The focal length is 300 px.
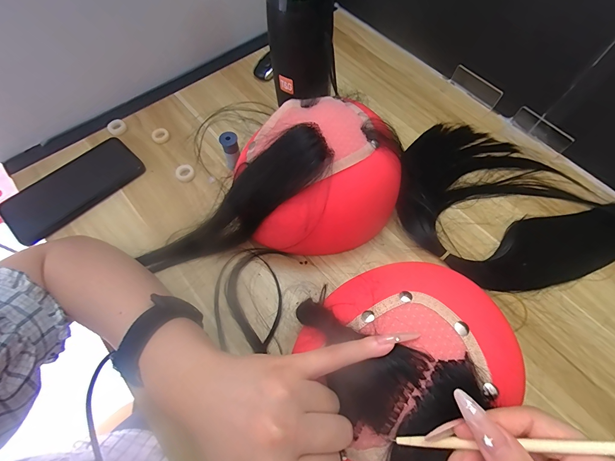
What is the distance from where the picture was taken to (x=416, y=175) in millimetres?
408

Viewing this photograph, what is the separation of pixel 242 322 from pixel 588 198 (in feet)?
1.535

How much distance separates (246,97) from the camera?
0.468 m

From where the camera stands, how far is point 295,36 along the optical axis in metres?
0.307

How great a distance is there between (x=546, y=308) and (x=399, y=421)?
25.6cm

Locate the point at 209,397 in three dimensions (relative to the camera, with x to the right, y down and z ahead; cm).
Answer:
(-6.3, 10.7, 19.4)

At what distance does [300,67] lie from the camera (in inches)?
12.92

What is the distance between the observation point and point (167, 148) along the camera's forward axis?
1.406 ft

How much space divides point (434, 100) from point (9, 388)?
577 millimetres

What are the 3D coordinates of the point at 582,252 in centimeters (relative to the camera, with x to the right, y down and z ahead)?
(33.1, 2.7, 36.3)

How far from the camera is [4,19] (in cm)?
19.5

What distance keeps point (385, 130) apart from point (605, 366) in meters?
0.327

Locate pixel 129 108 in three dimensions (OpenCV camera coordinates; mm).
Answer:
(-274, -188, 463)

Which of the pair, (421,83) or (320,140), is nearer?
(320,140)

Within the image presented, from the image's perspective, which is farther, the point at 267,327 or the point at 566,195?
the point at 566,195

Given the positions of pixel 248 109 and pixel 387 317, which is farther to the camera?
pixel 248 109

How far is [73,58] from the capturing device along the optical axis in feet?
0.993

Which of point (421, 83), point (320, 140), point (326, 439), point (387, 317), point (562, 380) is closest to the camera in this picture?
point (326, 439)

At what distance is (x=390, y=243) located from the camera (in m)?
0.362

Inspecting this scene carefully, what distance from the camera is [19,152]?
0.416 m

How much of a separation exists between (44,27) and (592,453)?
0.445m

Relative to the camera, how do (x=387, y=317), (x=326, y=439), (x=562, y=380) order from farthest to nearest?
(x=562, y=380)
(x=387, y=317)
(x=326, y=439)

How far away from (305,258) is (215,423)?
20.1 cm
